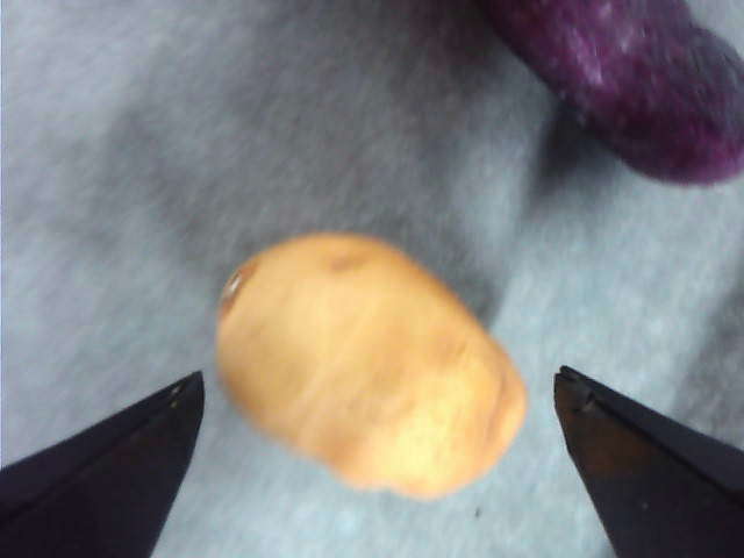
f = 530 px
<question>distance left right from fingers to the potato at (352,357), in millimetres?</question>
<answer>left by 7</answer>
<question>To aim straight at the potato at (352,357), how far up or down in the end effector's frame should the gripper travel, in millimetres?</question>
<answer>up by 12</answer>
